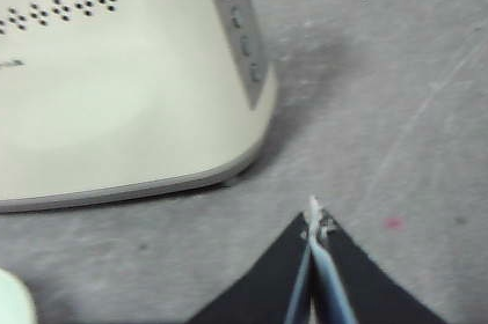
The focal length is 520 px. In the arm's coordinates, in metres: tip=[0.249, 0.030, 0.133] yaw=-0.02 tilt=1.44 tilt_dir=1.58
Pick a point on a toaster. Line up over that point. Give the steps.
Toaster: pixel (97, 56)
Going straight down, the gripper lands: below the image
Error right in the image ≈ -0.126 m
Error up in the image ≈ 0.176 m
Image right, in the arm's axes = (cos(yaw), sin(yaw)) = (cos(-0.02), sin(-0.02)) = (1.000, -0.020)
Image up, in the arm's axes = (-sin(yaw), cos(yaw)) = (0.020, 1.000)
Move = error right * image right + error up * image up = -0.126 * (1.000, -0.020) + 0.176 * (0.020, 1.000) = (-0.122, 0.179) m
Goal = tip + move = (0.249, 0.030) + (-0.122, 0.179) = (0.127, 0.209) m
Distance to move = sqrt((-0.122)^2 + 0.179^2) = 0.217 m
Already lined up (within 0.02 m)? 0.217 >= 0.02, so no
